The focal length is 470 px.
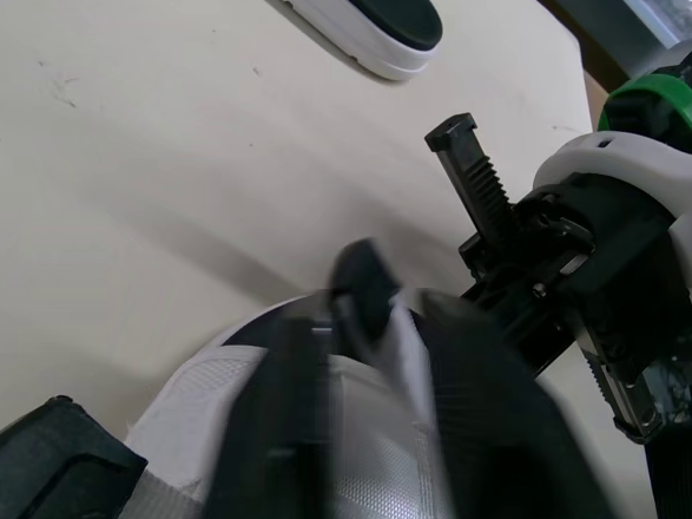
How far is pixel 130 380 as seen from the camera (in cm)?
13.2

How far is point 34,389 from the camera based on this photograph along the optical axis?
0.390 feet

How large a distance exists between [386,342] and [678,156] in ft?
0.312

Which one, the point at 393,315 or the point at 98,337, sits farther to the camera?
the point at 98,337

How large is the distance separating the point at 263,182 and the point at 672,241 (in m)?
0.143

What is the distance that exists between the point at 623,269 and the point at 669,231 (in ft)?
0.059

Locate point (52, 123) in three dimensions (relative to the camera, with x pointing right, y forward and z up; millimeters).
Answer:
(-100, 154, 46)

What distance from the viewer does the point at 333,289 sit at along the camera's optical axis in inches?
4.46

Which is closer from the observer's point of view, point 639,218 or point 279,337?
point 279,337

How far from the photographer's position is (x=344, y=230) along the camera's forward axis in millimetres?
207

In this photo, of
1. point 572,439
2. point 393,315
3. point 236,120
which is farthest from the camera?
point 236,120

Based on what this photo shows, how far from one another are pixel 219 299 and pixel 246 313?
0.035ft

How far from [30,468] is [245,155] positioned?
0.153 meters

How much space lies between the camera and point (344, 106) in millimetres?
249

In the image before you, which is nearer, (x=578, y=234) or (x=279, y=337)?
(x=279, y=337)

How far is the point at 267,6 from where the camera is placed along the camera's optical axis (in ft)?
0.816

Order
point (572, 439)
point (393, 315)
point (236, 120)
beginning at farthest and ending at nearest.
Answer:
point (236, 120) → point (393, 315) → point (572, 439)

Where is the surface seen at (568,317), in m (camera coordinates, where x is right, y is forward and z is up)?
(0.062, 0.130, -0.016)

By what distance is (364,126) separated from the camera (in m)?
0.251

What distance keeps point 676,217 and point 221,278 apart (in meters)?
0.139

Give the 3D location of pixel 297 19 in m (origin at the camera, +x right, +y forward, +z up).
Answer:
(-0.027, 0.258, 0.133)

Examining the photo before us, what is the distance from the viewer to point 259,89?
218 millimetres

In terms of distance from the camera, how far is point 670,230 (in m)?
0.124
